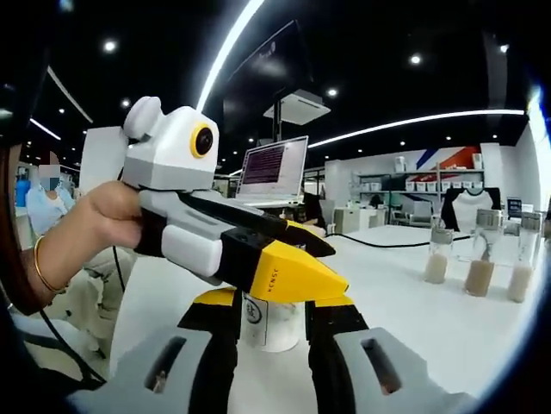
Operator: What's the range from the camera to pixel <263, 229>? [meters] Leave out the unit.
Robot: 0.151
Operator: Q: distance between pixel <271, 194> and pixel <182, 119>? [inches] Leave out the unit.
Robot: 22.5
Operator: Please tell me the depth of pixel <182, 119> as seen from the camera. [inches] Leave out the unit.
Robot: 4.2
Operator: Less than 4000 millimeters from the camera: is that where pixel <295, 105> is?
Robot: Yes
